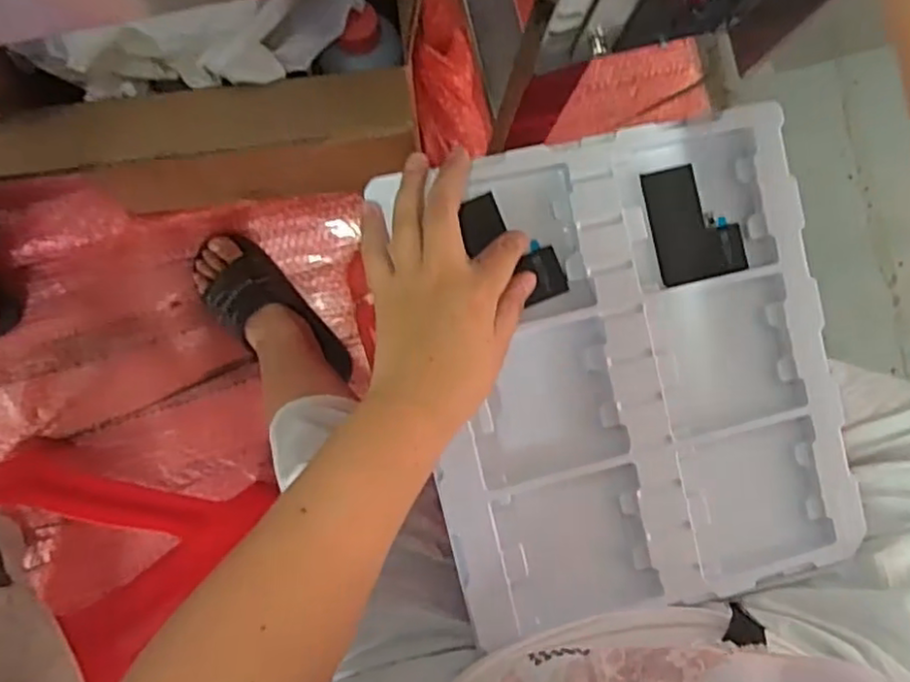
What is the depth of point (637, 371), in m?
0.427
